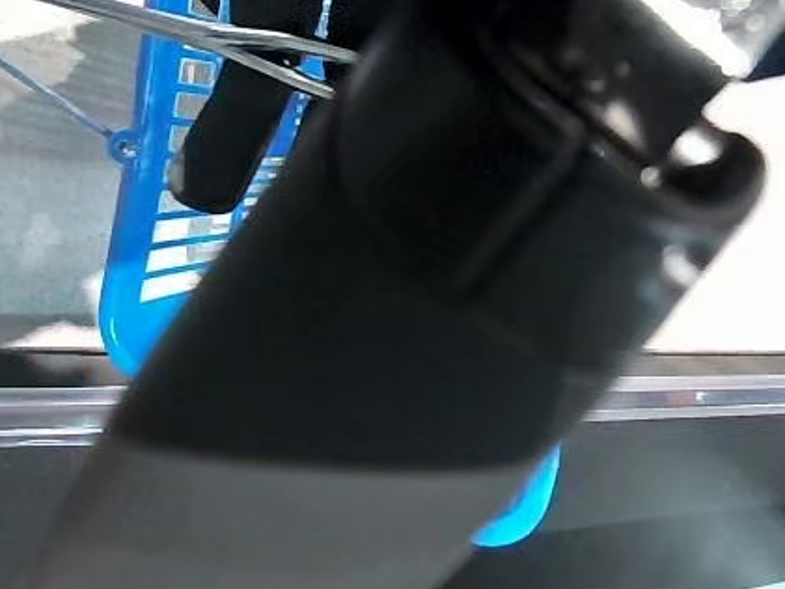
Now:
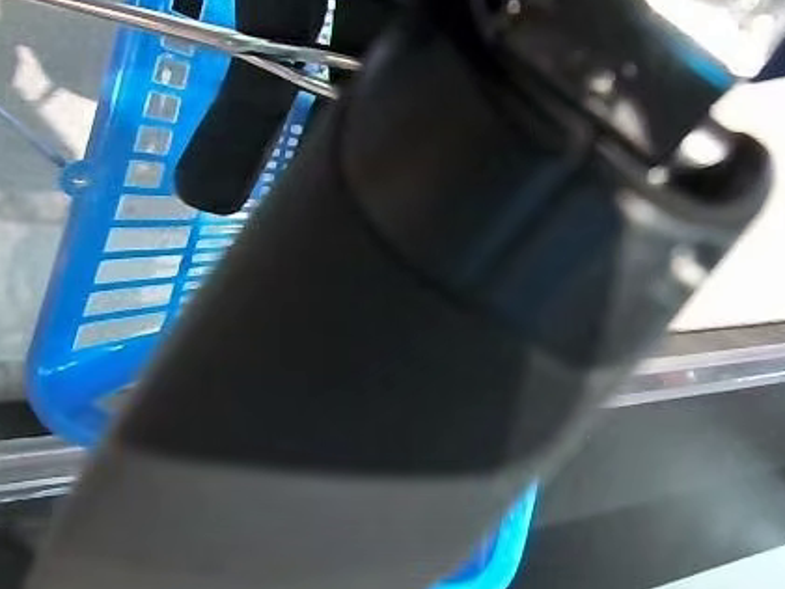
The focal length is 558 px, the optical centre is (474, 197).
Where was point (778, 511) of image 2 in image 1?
[772, 548]
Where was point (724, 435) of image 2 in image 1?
[721, 462]
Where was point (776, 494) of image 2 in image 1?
[772, 530]
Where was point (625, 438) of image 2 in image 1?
[617, 454]
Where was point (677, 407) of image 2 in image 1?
[674, 428]
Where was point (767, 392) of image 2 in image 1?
[770, 422]
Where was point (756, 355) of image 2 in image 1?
[762, 383]
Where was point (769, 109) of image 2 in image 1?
out of view
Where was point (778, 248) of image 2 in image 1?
out of view
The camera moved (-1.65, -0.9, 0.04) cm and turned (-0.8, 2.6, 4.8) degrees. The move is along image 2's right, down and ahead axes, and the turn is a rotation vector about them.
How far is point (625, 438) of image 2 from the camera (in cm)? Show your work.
In image 1: (617, 454)
Lens distortion: small
Corrected for the turn = (617, 454) rotated by (0.8, -2.6, -4.8) degrees = (610, 430)
Parallax in x = 610 - 625 = -15 px
Pixels from centre = 610 - 474 = 136 px
Depth = (focal length * move right - pixels from centre * move ahead) / parallax = (558 * (-1.65) - 136 * 0.04) / (-15) = (-920.7 - 5.44) / (-15) = -926.14 / (-15) = 61.7 cm
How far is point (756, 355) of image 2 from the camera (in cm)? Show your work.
In image 1: (762, 383)
Lens distortion: small
Corrected for the turn = (762, 383) rotated by (0.8, -2.6, -4.8) degrees = (743, 347)
Parallax in x = 743 - 756 = -13 px
Pixels from centre = 743 - 474 = 269 px
Depth = (focal length * move right - pixels from centre * move ahead) / parallax = (558 * (-1.65) - 269 * 0.04) / (-13) = (-920.7 - 10.76) / (-13) = -931.46 / (-13) = 71.7 cm
